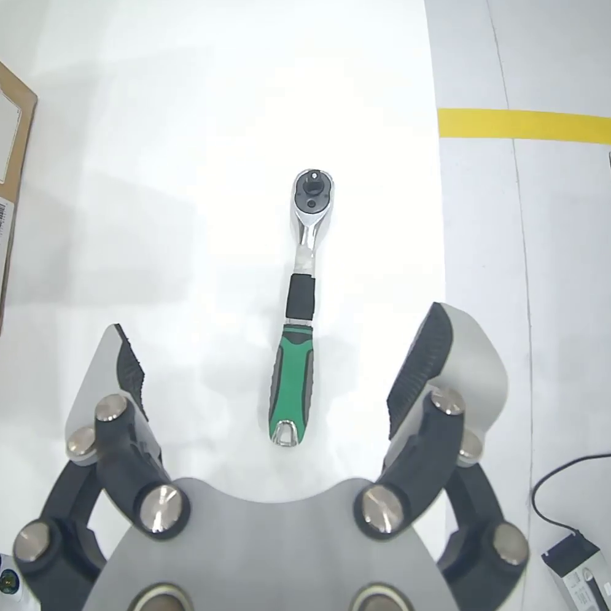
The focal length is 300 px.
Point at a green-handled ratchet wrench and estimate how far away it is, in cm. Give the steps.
Position in the image: (312, 198)
Edge pixels: (285, 445), (316, 170)
Span in pixels = sqrt((316 - 285)^2 + (445 - 170)^2) = 277 px
Physical span: about 20.2 cm
Depth = focal length * physical span / span in pixels = 300 * 20.2 / 277 = 21.9 cm
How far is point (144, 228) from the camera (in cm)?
25.4
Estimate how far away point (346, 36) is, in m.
0.246
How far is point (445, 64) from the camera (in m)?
0.878
